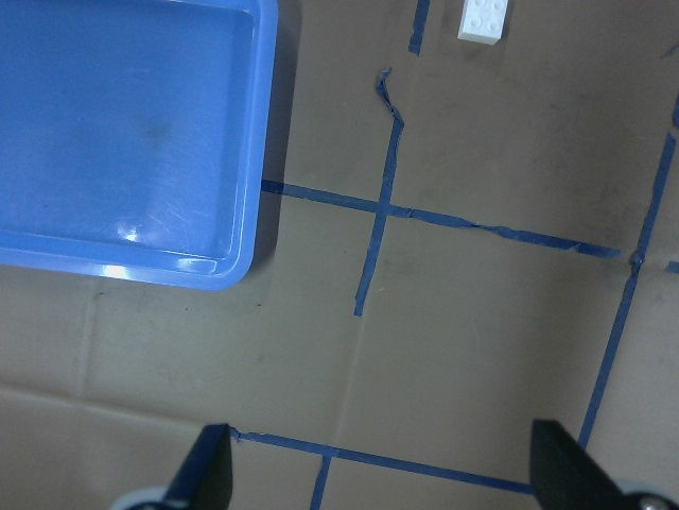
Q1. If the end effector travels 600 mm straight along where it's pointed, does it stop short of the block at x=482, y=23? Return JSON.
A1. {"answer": false}

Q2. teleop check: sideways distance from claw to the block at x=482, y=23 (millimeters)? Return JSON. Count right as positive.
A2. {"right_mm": 100}

